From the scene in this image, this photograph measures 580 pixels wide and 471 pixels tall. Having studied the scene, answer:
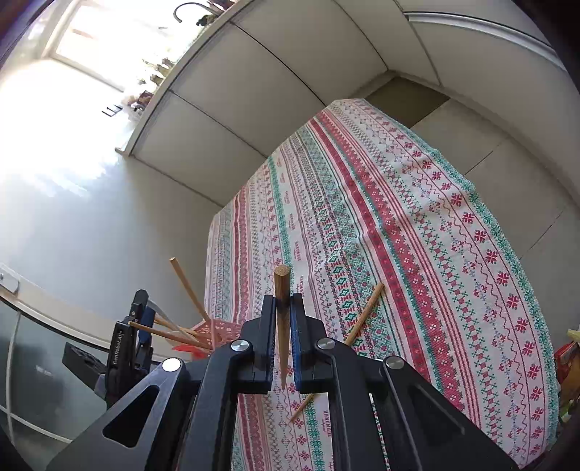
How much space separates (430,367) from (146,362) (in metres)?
0.364

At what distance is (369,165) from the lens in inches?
13.41

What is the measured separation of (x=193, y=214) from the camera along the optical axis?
105.6 centimetres

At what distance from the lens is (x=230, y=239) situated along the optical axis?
0.584 m

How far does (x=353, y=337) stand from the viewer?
0.254 metres

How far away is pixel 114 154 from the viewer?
2.633 feet

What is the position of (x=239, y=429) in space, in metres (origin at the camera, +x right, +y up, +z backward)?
(-0.083, -0.347, -0.303)

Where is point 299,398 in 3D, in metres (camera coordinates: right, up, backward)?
(0.024, -0.222, -0.264)

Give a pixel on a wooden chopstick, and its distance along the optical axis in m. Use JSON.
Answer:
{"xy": [282, 286], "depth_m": 0.112}

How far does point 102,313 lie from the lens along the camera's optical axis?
0.483 m

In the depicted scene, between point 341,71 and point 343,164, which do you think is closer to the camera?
point 343,164

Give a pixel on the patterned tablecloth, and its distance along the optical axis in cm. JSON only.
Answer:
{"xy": [417, 217], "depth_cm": 24.8}

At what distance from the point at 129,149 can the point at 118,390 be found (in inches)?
44.69

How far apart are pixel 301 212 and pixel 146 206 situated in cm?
77.3

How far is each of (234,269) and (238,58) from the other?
2.799 ft

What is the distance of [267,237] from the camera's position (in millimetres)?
472

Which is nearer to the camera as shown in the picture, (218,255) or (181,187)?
(218,255)

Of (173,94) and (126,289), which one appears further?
(173,94)

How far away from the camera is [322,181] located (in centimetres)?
41.4
